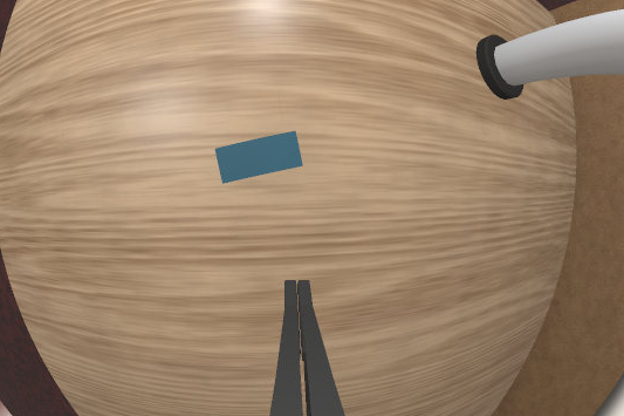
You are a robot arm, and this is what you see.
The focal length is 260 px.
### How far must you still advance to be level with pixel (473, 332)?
~10.3cm

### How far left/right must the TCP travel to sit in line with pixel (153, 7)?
Left by 14.6cm

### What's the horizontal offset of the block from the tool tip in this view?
Left by 2.6cm

